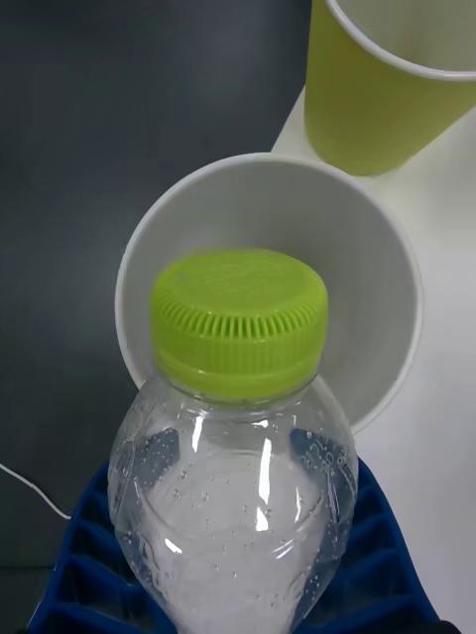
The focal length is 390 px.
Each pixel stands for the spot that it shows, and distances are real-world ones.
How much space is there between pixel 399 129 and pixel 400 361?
0.725 feet

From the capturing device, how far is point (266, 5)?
506 mm

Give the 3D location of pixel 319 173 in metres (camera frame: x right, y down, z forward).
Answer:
(0.058, -0.101, 0.269)

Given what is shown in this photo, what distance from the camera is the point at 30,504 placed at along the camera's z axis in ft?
1.721

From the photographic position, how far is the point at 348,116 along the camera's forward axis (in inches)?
14.17

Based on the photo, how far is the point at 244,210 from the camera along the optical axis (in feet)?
1.135

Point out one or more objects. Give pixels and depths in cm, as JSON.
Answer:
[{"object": "gray bin", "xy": [365, 287], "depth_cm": 33.2}]

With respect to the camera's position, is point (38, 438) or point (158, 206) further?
point (38, 438)

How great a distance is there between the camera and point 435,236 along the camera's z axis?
0.487 meters

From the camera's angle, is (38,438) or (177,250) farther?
(38,438)

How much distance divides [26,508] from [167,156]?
0.512 meters

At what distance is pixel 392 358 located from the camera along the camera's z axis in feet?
0.902

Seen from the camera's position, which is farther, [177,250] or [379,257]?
[177,250]

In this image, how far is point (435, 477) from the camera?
474 mm

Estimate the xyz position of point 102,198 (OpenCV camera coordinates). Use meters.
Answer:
(-0.178, -0.161, 0.518)

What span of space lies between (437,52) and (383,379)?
15.21 inches

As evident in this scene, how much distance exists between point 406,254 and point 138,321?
193 millimetres

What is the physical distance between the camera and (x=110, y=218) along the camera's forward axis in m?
0.515
